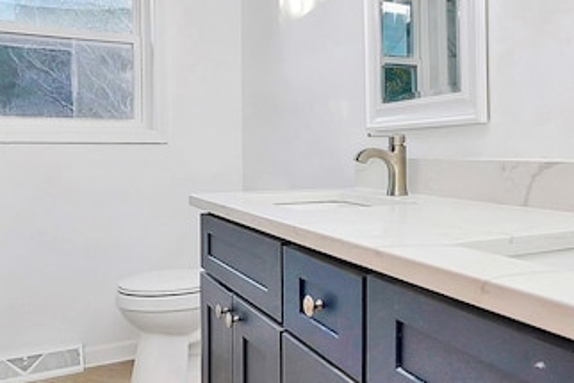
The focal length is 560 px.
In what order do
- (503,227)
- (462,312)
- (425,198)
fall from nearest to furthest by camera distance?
1. (462,312)
2. (503,227)
3. (425,198)

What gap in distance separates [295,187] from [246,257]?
3.76 ft

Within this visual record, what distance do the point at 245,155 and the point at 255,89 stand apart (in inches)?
14.7

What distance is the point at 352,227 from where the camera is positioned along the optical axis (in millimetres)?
956

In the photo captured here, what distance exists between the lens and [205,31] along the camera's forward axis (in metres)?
2.91

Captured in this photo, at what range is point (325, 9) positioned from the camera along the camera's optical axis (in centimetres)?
206

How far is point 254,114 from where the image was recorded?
2828 millimetres

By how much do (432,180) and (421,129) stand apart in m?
0.16

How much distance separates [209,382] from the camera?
61.1 inches

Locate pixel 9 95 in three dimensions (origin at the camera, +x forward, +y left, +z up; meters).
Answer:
(2.72, 1.25, 0.45)

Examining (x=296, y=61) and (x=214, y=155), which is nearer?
(x=296, y=61)

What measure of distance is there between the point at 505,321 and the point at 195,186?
8.21 ft

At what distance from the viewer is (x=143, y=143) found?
112 inches

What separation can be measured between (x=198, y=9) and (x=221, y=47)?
22 cm

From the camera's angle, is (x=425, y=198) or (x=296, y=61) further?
(x=296, y=61)

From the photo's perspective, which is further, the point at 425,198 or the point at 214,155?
the point at 214,155

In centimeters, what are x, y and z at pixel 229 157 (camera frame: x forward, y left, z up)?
(301, 29, 18)

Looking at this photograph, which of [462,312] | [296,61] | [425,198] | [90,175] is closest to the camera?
[462,312]

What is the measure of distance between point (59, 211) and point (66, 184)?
125 millimetres

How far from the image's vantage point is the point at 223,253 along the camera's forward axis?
1.40 m

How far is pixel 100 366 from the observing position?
9.19ft

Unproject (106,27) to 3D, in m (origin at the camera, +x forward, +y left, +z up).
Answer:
(2.86, 0.88, 0.82)

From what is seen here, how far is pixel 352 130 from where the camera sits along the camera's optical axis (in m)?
1.93
